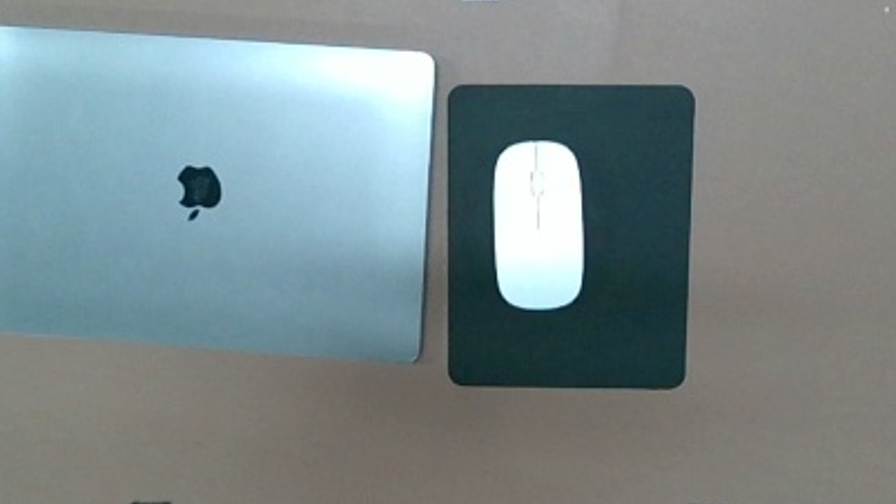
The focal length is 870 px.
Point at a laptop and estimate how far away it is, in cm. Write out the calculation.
Location: (195, 190)
Edge pixels: (194, 344), (212, 42)
Apparent span = √((212 − 194)² + (344 − 42)²) = 303 px
True span ≈ 20.8 cm
Distance = focal length × true span ÷ apparent span = 870 × 20.8 ÷ 303 = 59.7 cm
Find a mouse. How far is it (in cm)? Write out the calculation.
Location: (536, 172)
Edge pixels: (538, 141), (538, 308)
Apparent span = 308 − 141 = 167 px
True span ≈ 11.3 cm
Distance = focal length × true span ÷ apparent span = 870 × 11.3 ÷ 167 = 58.9 cm
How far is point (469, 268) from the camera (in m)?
0.59
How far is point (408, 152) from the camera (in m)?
0.57
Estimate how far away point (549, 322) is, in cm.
59.2
